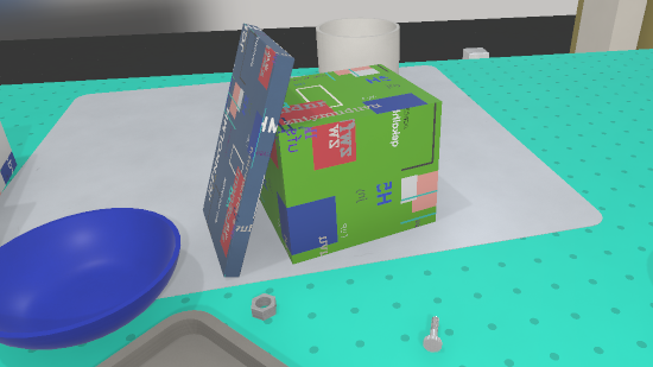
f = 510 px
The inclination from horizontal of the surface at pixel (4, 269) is 64 deg.
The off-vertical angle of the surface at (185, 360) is 90 deg.
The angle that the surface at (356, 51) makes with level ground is 90 deg.
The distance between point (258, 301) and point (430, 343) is 10.0 centimeters.
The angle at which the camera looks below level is 31 deg.
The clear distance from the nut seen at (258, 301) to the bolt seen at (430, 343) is 8.4 centimeters.
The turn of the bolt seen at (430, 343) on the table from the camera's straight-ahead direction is 18 deg.
